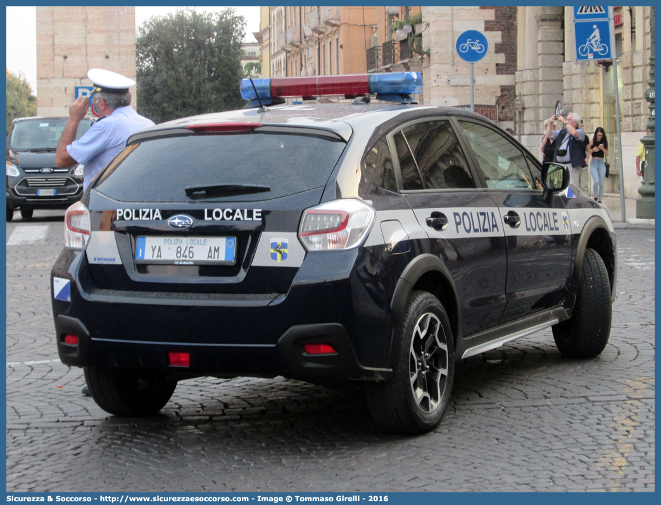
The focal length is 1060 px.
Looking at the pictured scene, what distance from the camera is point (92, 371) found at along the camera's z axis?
5305mm

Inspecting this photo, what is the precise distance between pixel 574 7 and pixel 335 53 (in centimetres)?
4925

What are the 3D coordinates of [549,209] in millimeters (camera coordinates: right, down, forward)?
(1325, -259, 6395)

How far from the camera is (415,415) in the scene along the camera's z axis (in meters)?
4.82

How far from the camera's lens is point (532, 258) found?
6.11m

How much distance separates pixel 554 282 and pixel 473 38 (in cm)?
1246

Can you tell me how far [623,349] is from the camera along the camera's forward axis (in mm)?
7145

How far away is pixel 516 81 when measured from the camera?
110 ft

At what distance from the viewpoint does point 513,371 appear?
653 centimetres

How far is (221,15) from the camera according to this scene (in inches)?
3022

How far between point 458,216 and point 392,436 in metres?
1.19

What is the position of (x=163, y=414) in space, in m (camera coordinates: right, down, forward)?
(-0.89, 0.86, 5.63)

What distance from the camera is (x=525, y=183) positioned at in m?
6.38

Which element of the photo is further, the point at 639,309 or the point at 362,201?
the point at 639,309

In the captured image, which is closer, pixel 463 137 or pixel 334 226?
pixel 334 226

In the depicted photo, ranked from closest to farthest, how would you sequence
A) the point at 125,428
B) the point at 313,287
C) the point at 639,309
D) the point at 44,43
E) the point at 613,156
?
the point at 313,287 → the point at 125,428 → the point at 639,309 → the point at 613,156 → the point at 44,43

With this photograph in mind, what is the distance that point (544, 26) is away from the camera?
101 feet

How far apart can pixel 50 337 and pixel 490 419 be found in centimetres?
396

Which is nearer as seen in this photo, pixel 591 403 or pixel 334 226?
pixel 334 226

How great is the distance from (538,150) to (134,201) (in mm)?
27596

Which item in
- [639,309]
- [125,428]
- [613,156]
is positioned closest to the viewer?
[125,428]

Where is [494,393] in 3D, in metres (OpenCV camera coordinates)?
(0.91, 0.79, 5.88)

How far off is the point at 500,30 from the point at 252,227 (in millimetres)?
31135
